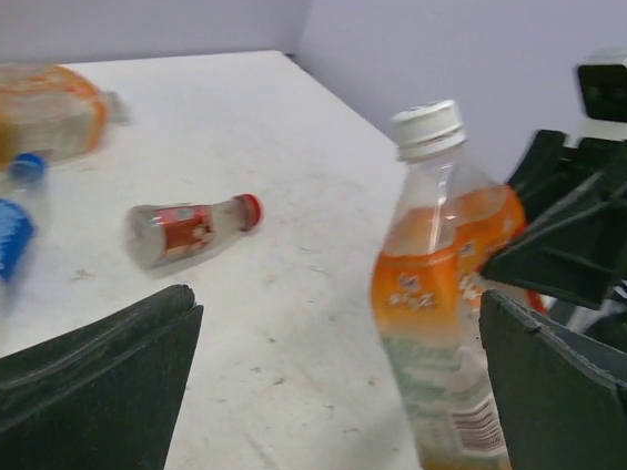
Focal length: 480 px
Tell me how far into the scene the spot at (180, 136) sits, measured from the camera. 66.4 centimeters
How far is the spot at (151, 81) from me, looking through this camera? 73.7 centimeters
Give me the depth of the spot at (138, 313). 11.7 centimeters
Determine whether the spot at (63, 171) is positioned at a distance of less than 120 centimeters from the camera. (yes/no) Yes
What's the distance from my viewpoint to the spot at (425, 227)? 20.0 centimeters
Which would the camera see as farther away: the spot at (579, 191) or the spot at (223, 349)? The spot at (223, 349)
